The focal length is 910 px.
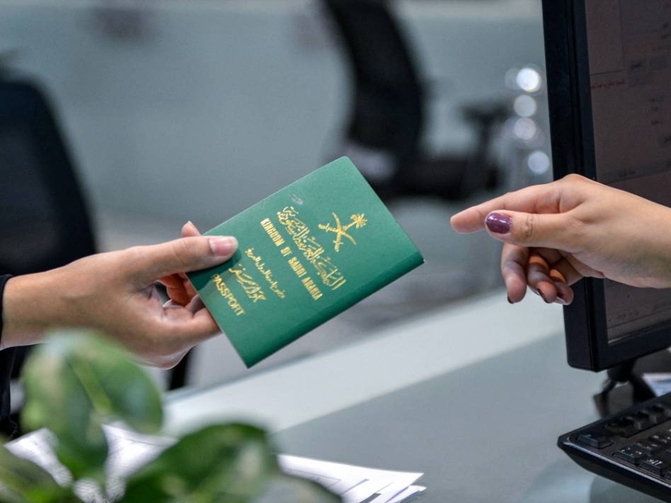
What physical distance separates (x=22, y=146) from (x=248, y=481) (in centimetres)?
104

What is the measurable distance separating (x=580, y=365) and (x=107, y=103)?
4.13 metres

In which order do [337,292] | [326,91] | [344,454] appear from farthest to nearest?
1. [326,91]
2. [344,454]
3. [337,292]

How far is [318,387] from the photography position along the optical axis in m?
0.91

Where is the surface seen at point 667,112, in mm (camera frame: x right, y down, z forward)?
(260, -108, 709)

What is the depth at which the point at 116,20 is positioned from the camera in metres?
4.46

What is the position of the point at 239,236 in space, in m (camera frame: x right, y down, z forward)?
(-0.06, -0.01, 0.61)

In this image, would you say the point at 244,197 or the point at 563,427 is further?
the point at 244,197

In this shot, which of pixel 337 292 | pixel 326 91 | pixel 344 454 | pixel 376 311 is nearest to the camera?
pixel 337 292

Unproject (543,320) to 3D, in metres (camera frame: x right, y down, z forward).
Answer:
(0.26, 0.09, 1.13)

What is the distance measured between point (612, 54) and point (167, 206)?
3.98m

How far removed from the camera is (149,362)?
64 centimetres

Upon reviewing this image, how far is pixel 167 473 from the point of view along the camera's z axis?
32 centimetres

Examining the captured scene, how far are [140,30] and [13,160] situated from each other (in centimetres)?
328

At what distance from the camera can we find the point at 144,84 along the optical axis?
4403 mm

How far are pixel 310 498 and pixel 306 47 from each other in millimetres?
3718

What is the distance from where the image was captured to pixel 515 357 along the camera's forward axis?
0.98 meters

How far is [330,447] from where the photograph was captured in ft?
2.48

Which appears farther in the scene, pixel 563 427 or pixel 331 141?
pixel 331 141

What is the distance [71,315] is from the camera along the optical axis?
2.05 feet

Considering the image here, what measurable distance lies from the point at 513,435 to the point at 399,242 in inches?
10.0

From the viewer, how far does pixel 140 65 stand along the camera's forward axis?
4.40 meters

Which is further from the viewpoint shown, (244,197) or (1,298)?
(244,197)
